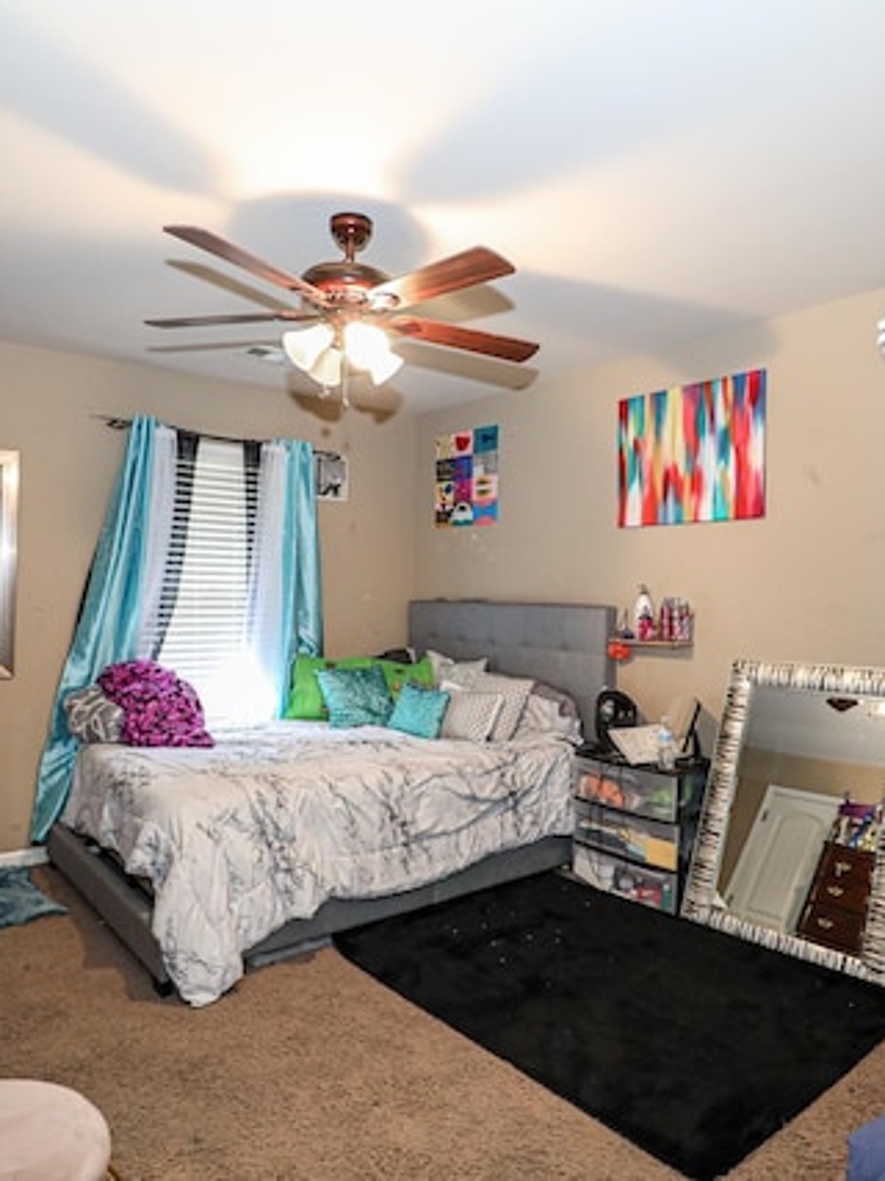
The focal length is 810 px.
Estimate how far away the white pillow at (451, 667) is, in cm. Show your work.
Endpoints: (423, 652), (487, 664)
Actual size: about 35.2 cm
Apparent size = sqrt((487 - 423)^2 + (664 - 652)^2) = 65 px
Depth = focal length * actual size / apparent size = 810 * 35.2 / 65 = 438.6 cm
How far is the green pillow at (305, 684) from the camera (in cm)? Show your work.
Endpoints: (308, 654), (304, 721)
Actual size: about 36.2 cm
Apparent size = sqrt((308 - 304)^2 + (721 - 654)^2) = 67 px
Depth = focal length * actual size / apparent size = 810 * 36.2 / 67 = 437.6 cm
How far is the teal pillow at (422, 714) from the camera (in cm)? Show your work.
Endpoints: (393, 702), (445, 717)
Actual size: about 26.7 cm
Apparent size = sqrt((445 - 393)^2 + (717 - 702)^2) = 54 px
Depth = focal length * actual size / apparent size = 810 * 26.7 / 54 = 400.5 cm
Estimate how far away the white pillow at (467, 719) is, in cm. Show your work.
Endpoints: (443, 716), (498, 716)
Actual size: about 26.9 cm
Apparent size = 498 - 443 = 55 px
Depth = focal length * actual size / apparent size = 810 * 26.9 / 55 = 396.2 cm
